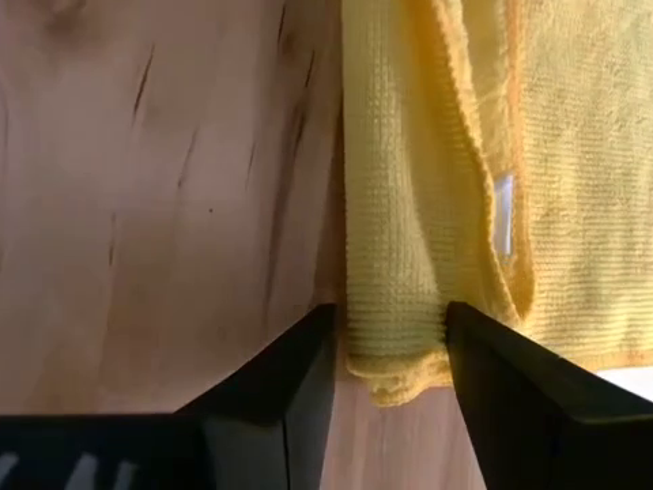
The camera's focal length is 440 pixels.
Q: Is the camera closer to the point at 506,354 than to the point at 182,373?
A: Yes
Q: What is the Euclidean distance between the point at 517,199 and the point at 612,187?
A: The 3D distance between the point at 517,199 and the point at 612,187 comes to 0.040 m.
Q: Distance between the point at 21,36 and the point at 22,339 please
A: The point at 21,36 and the point at 22,339 are 0.061 m apart.
